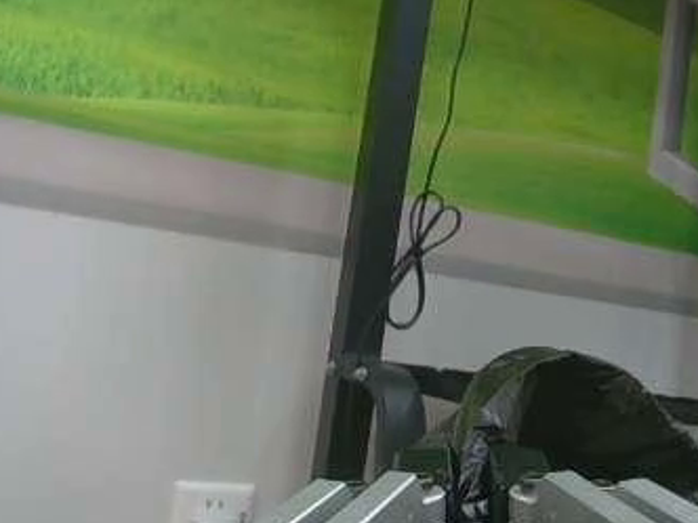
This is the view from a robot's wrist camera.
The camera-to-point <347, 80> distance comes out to 95.6 cm.
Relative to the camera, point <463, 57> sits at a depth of 100.7 cm.
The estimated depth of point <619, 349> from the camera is 107.3 cm.
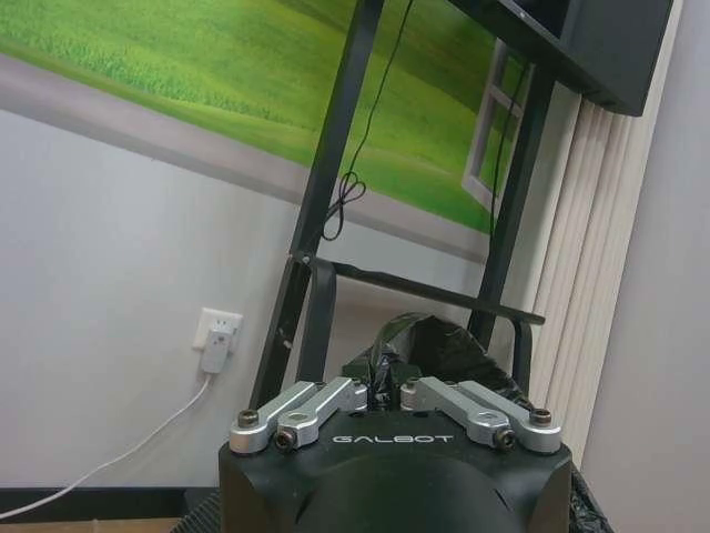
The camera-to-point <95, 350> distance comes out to 80.5 cm.
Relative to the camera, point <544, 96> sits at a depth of 109.5 cm.
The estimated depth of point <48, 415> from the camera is 78.2 cm.
